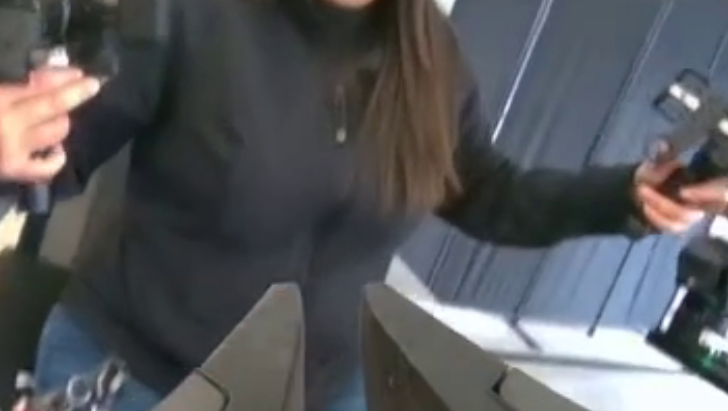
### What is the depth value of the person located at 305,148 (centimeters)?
70.6 cm, roughly.

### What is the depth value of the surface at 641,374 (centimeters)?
334.3 cm, roughly.

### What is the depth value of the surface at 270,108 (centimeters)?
68.8 cm, roughly.

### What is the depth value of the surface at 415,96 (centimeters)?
73.8 cm, roughly.

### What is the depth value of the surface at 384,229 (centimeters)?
76.2 cm, roughly.

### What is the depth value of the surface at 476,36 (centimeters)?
265.6 cm, roughly.

